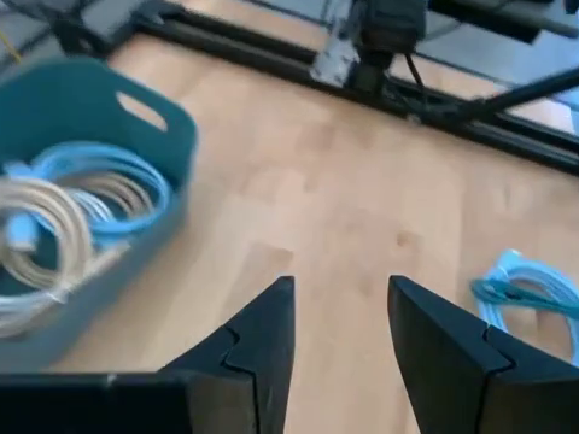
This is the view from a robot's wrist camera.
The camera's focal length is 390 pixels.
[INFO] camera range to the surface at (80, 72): 390 millimetres
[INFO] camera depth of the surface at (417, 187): 517 millimetres
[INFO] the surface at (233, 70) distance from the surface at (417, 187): 328 millimetres
